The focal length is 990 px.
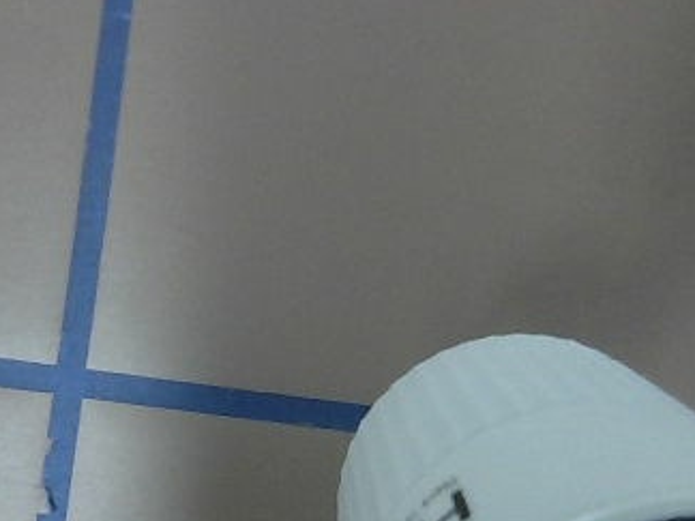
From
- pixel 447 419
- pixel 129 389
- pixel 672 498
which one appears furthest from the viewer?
pixel 129 389

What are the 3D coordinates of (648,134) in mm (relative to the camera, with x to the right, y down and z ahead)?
(99, -41, 338)

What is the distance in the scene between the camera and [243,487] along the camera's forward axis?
0.33 metres

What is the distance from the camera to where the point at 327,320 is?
1.090 ft

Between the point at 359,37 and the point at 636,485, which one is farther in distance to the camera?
the point at 359,37

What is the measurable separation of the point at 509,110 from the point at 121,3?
131mm

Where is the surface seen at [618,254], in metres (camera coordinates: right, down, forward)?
(0.090, -0.002, 0.338)

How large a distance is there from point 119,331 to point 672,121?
196 millimetres

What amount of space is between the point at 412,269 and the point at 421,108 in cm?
5.3

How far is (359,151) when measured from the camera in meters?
0.33

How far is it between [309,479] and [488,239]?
3.95 inches

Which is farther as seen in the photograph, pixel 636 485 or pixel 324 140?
pixel 324 140

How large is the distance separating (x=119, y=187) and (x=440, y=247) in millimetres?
108

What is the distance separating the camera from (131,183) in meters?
0.33

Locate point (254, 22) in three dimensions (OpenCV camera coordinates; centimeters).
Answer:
(-3.1, -7.7, 33.0)

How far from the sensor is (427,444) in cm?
17.0

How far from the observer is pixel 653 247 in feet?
1.11

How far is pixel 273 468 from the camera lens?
33.2cm

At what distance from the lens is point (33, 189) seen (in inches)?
12.84

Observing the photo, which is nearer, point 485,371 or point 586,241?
point 485,371

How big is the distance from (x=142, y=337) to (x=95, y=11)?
107mm

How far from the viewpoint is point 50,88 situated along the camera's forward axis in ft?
1.07

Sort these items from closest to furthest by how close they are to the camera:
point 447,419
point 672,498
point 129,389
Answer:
1. point 672,498
2. point 447,419
3. point 129,389
